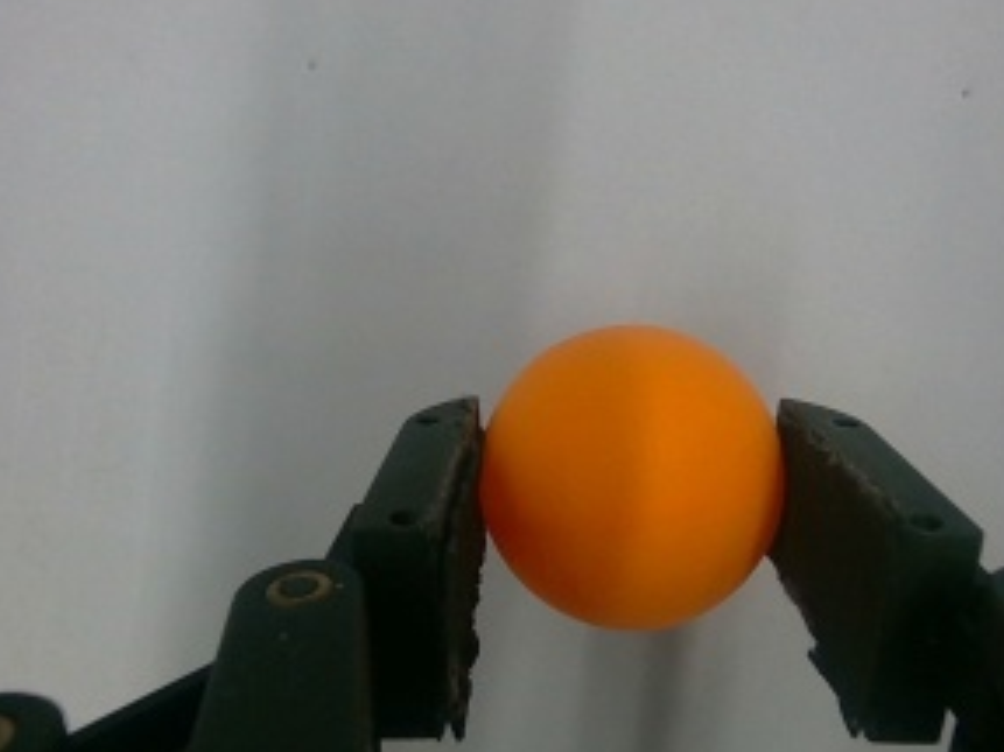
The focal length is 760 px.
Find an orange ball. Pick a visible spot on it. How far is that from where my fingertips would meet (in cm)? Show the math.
Where the fingertips would meet: at (628, 463), depth: about 11.4 cm
Orange ball: at (631, 477), depth: about 7.9 cm
Ahead = object depth - fingertip depth = 7.9 - 11.4 = -3.5 cm
Right of the fingertips: about -0.2 cm
Down from the fingertips: about -0.1 cm
Distance = sqrt(ahead^2 + right^2 + down^2) = sqrt((-3.5)^2 + (-0.2)^2 + (-0.1)^2) = 3.5 cm
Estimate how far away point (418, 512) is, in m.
0.07
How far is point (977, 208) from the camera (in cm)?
13.8
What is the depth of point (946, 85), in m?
0.14
